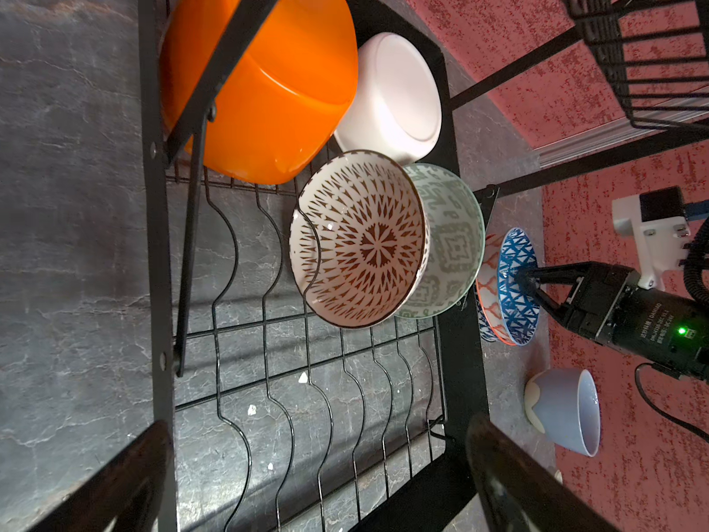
Query: After a horizontal flip (left swapped with right), which half of the image would the pale blue cup at (564, 410) be in, left or right?
Result: Left
Query: Which side edge, left or right, could the pale blue cup at (564, 410) reach with the shorter sideways trip?
Result: Right
